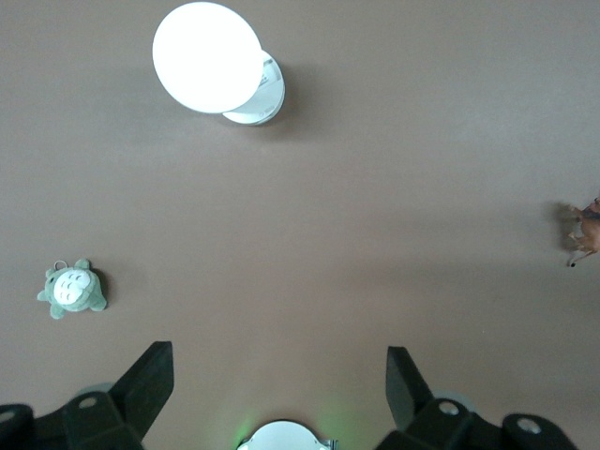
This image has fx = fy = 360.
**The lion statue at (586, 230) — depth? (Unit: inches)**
23.4 inches

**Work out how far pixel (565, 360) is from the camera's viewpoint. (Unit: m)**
0.679 meters

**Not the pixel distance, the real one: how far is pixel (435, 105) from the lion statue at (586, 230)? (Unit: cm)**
32.4 centimeters

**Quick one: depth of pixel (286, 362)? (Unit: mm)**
692 millimeters

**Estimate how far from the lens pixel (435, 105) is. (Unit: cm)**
60.4 centimeters

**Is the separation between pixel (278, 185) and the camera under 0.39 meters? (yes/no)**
no

